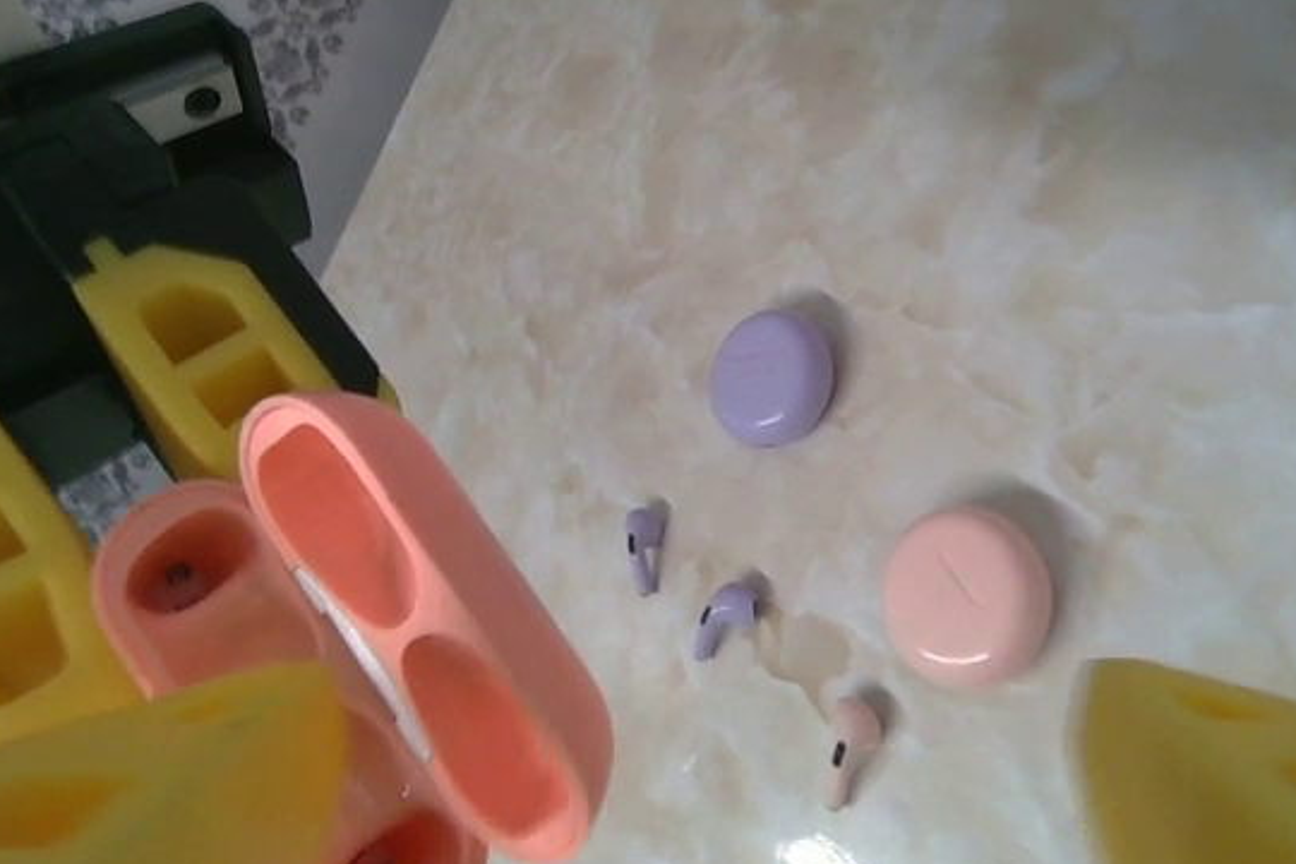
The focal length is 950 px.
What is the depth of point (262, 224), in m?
0.13
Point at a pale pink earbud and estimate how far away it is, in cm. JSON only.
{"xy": [855, 723], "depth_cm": 27.8}
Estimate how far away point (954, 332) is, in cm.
30.4
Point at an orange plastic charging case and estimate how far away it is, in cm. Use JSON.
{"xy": [354, 558], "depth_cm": 11.1}
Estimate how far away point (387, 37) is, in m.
0.72
